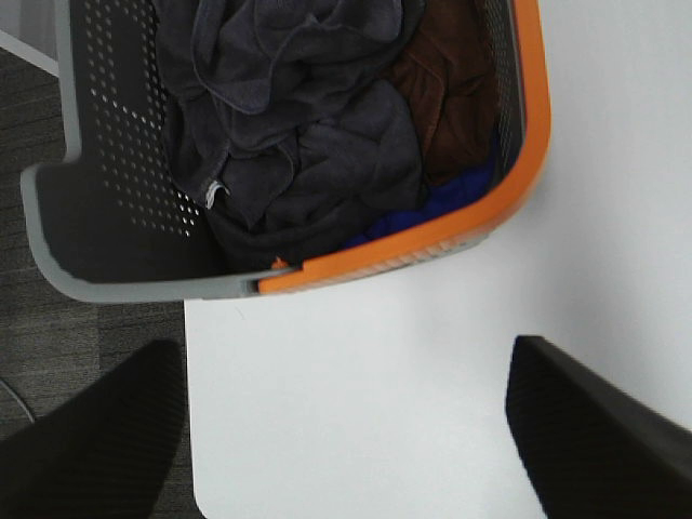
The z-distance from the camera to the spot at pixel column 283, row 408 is 430 mm.
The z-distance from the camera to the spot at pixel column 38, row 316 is 1325 mm.
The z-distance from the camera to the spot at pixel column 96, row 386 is 94 mm.
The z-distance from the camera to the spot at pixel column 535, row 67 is 220 mm.
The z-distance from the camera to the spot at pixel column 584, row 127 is 399 mm.
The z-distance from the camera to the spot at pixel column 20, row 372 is 1316 mm.
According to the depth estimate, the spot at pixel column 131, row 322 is 1249 mm from the camera.
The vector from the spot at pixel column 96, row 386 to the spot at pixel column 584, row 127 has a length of 392 mm.
